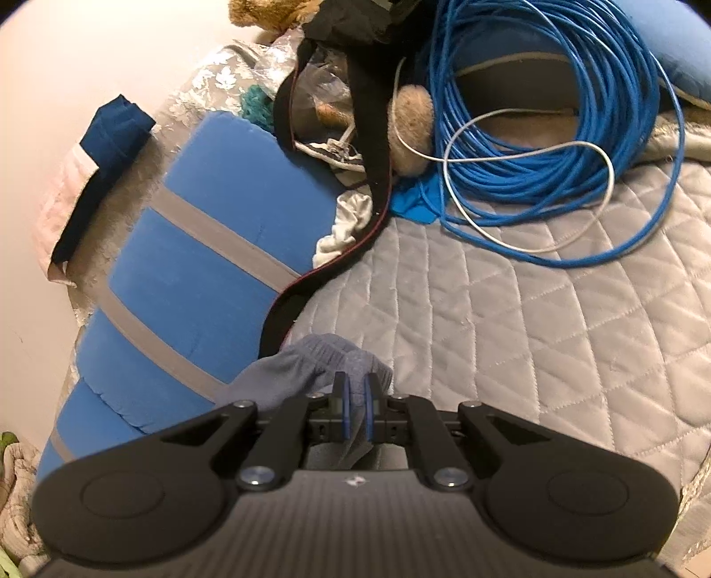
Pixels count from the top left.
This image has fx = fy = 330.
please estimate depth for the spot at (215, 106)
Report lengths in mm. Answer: 550
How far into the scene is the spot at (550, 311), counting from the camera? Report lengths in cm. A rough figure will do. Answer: 22
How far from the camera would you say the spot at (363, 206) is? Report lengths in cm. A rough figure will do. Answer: 48
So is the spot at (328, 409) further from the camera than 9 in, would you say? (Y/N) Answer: N
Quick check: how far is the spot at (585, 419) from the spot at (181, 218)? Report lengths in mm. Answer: 570
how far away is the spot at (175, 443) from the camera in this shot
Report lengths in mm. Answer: 66
